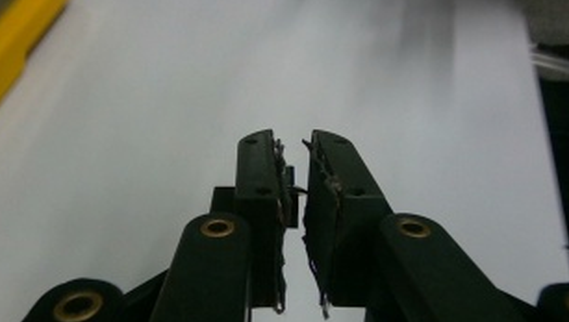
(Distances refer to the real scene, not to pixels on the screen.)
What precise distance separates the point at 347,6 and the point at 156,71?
15.6 cm

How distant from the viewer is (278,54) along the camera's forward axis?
27.3 cm

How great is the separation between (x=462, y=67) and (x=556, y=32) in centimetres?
138.8

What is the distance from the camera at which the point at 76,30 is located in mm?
259

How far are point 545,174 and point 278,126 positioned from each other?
6.31 inches

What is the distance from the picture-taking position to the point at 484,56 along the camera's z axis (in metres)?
0.30

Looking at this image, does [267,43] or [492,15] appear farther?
[492,15]

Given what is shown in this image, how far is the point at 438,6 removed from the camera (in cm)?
32.4

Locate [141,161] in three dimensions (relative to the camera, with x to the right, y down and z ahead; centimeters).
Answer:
(-7.8, 0.0, 21.4)

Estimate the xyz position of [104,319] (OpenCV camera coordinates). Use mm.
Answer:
(-25, 22, 54)

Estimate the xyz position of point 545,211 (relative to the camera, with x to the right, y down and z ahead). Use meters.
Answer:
(0.146, 0.028, 0.236)

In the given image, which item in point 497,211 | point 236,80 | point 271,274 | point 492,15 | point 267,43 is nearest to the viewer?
point 271,274

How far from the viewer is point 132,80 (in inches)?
9.58

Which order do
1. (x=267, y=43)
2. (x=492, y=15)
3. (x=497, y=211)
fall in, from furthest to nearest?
1. (x=492, y=15)
2. (x=267, y=43)
3. (x=497, y=211)

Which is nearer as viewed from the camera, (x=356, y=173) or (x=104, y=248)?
(x=356, y=173)

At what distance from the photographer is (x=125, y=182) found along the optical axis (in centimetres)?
20.6

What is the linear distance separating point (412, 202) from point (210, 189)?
0.11 meters

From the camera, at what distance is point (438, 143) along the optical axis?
25.2 cm

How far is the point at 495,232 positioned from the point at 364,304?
171mm

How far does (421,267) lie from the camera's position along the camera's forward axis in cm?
6.5

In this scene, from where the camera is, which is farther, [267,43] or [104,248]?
[267,43]

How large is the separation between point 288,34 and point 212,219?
233mm

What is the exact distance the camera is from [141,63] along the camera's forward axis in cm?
25.1
